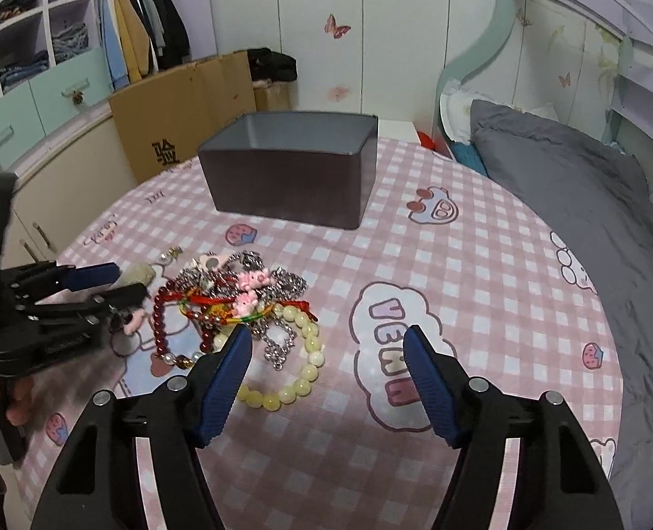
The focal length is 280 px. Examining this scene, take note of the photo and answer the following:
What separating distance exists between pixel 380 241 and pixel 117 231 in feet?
0.904

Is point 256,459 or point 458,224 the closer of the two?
point 256,459

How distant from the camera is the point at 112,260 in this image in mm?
215

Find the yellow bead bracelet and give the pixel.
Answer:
(302, 361)

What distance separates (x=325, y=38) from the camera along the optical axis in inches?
38.98

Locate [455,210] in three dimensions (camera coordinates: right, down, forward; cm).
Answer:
(11.9, -5.0, 23.6)

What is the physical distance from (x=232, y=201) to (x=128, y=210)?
0.157 meters

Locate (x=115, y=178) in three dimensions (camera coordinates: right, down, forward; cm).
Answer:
(-78.4, -31.6, 79.1)

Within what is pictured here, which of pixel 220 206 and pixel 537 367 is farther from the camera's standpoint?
pixel 220 206

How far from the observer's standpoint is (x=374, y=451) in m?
0.114

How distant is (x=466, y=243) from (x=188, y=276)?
222 millimetres

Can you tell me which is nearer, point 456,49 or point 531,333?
point 531,333

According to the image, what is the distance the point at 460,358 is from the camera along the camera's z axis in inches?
5.68

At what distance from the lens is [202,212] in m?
0.253

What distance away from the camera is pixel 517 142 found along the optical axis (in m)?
0.792

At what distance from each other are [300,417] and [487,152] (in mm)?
999

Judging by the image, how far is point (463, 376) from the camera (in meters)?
0.079

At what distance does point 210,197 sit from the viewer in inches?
10.63
